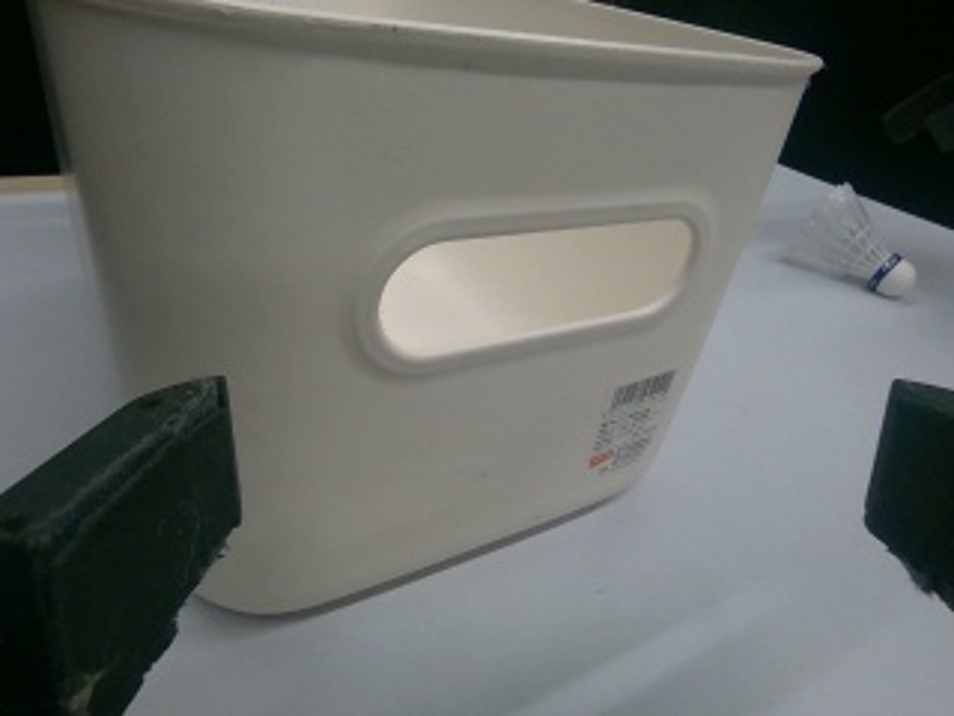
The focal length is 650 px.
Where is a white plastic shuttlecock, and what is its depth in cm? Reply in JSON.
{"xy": [839, 246], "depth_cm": 45.5}
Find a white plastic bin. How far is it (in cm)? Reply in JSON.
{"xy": [421, 192], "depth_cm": 12.8}
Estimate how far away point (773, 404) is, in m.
0.312
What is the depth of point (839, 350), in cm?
37.0
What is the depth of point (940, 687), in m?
0.193
